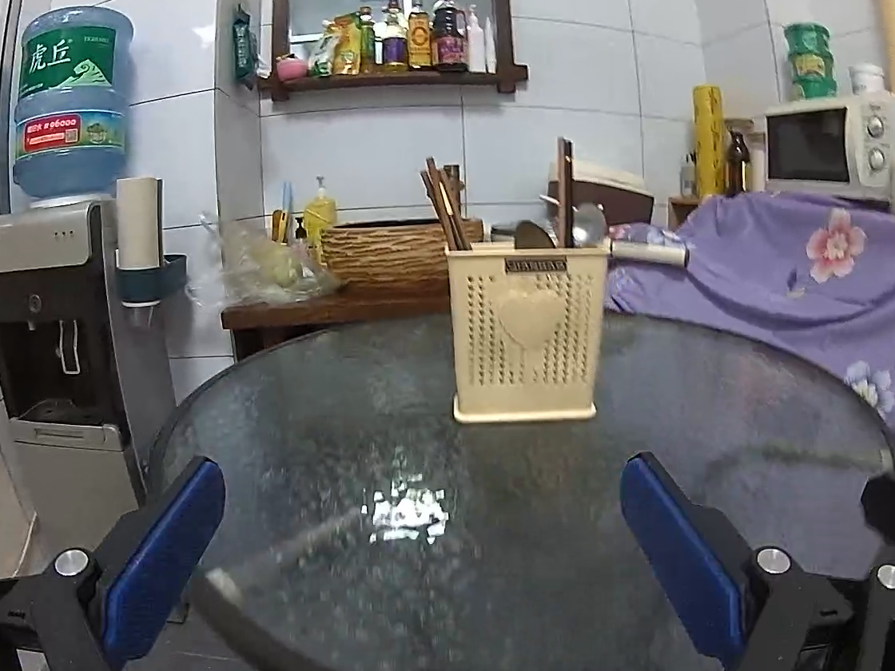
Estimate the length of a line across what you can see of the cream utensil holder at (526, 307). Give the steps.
Real size ≈ 13.0 cm
Opposite edges: (453, 333), (601, 330)
Apparent size = √((601 - 453)² + (333 - 330)²) = 148 px
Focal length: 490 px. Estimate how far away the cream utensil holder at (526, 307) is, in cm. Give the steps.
Distance from the camera = focal length · real size / apparent size = 490 · 13.0 / 148 = 43.0 cm
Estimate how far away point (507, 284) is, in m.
0.406
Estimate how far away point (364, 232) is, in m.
0.997
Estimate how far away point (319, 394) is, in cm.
52.7
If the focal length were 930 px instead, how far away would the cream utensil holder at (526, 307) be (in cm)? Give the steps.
Distance from the camera = focal length · real size / apparent size = 930 · 13.0 / 148 = 81.7 cm
